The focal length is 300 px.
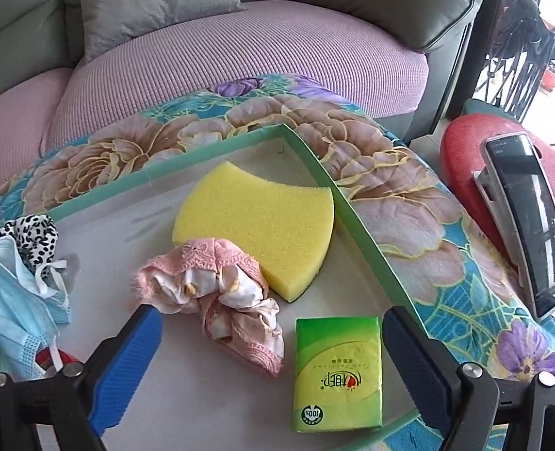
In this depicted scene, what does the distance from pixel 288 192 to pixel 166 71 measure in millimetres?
366

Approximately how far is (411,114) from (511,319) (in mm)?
630

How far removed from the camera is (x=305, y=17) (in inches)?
21.90

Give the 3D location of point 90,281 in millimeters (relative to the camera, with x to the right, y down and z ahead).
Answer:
(-146, 44, 199)

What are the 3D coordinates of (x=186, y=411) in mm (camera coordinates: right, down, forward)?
(-54, 112, 149)

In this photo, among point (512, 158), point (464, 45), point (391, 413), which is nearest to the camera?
point (391, 413)

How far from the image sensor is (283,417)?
146 millimetres

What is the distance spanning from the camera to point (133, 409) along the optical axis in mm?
148

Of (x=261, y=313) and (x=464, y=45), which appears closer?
(x=261, y=313)

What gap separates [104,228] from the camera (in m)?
0.224

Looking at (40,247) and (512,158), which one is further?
(512,158)

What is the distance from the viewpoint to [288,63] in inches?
17.35

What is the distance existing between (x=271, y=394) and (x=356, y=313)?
0.236 ft

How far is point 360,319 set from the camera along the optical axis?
15.5 centimetres

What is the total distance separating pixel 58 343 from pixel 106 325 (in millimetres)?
50

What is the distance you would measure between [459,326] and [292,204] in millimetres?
139

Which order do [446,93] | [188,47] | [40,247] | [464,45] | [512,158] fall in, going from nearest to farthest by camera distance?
1. [40,247]
2. [512,158]
3. [188,47]
4. [464,45]
5. [446,93]

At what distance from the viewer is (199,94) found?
361mm

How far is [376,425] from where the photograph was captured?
12.2 cm

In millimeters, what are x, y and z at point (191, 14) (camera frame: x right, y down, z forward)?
(-203, -505, 563)

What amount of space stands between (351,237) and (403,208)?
58 millimetres

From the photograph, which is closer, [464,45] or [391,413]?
[391,413]

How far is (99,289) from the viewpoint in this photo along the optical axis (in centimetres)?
19.5
